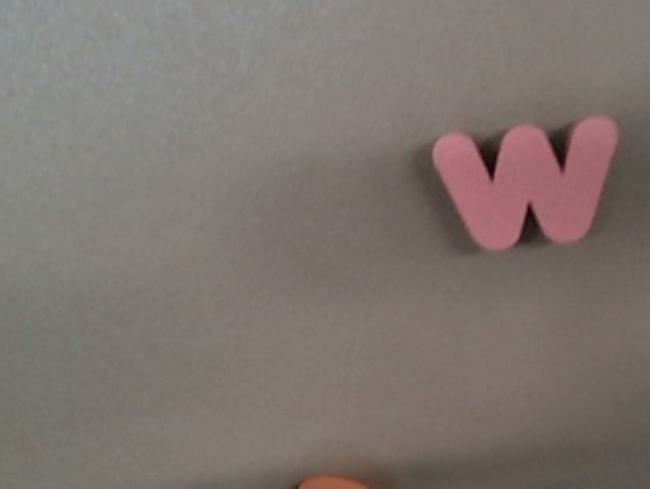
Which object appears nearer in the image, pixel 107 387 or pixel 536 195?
pixel 536 195

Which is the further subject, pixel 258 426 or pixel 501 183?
pixel 258 426

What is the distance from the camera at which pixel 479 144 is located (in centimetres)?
16.3

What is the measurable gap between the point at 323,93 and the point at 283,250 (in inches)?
1.35

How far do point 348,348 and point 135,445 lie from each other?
56mm

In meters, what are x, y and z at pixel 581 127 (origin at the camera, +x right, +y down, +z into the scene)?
(0.050, -0.023, 0.152)

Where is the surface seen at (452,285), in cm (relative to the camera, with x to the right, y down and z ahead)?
(2.8, 0.9, 16.9)

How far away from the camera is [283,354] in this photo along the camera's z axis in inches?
6.99

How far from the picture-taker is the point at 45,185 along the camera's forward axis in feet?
0.580

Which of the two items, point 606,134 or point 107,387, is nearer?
point 606,134

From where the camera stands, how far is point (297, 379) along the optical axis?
7.02 inches

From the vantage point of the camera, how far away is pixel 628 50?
0.509 feet

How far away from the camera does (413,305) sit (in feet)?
0.562

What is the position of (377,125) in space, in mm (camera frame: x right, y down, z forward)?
(11, -24, 165)

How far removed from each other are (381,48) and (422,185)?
1.14 inches

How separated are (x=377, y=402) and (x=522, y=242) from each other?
4.8 centimetres

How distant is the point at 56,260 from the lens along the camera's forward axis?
180 mm

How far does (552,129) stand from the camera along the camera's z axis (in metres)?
0.160

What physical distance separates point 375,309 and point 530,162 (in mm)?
46

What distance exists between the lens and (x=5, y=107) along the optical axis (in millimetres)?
175

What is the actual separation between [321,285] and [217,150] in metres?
0.036
